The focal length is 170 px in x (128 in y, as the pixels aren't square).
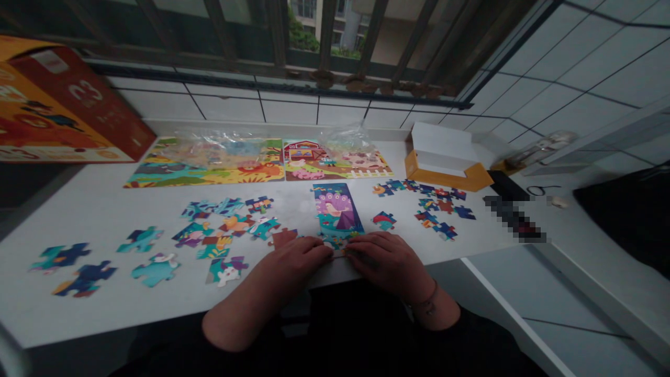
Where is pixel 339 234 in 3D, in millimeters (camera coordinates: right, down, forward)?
(-1, 120, 335)

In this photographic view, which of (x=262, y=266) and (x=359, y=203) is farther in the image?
(x=359, y=203)

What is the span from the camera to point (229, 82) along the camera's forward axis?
0.382m

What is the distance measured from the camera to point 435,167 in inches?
21.86

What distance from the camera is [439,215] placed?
1.364 ft

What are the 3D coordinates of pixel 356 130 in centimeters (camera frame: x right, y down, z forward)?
(5.3, -25.2, 53.7)

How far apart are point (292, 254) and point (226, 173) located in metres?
0.317

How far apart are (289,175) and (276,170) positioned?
0.039 metres

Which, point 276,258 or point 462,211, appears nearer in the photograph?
point 276,258

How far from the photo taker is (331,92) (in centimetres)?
44.3

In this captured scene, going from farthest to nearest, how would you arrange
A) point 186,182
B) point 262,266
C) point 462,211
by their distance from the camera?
point 462,211, point 186,182, point 262,266

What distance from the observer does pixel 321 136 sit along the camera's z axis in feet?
1.641

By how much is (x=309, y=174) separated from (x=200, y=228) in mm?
263

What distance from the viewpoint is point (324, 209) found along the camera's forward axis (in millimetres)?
373

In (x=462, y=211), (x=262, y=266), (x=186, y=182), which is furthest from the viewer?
(x=462, y=211)

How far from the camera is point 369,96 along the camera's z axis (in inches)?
18.40

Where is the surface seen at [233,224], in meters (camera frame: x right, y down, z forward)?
(-0.199, 0.088, 0.315)

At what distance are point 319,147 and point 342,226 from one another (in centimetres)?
34.0

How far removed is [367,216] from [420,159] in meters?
0.333

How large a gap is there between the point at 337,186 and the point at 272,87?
13.92 inches

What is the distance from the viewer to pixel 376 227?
365mm

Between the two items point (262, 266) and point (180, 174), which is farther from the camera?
point (180, 174)

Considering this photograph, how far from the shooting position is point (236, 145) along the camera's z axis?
18.37 inches
